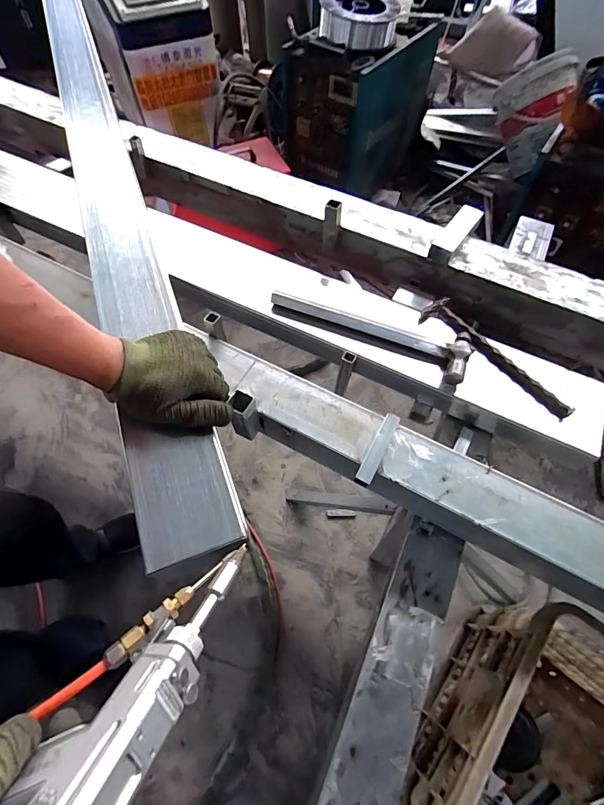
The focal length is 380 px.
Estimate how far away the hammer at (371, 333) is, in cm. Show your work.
Opposite edges: (273, 292), (465, 371)
Physical span across the view ~ 36.0 cm
Apparent span = sqrt((465 - 273)**2 + (371 - 292)**2) = 208 px
Depth = focal length * physical span / apparent span = 380 * 36.0 / 208 = 65.8 cm
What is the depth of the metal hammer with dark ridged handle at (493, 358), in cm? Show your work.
Opposite edges: (424, 307), (573, 411)
Physical span across the view ~ 29.6 cm
Apparent span = sqrt((573 - 424)**2 + (411 - 307)**2) = 182 px
Depth = focal length * physical span / apparent span = 380 * 29.6 / 182 = 61.8 cm
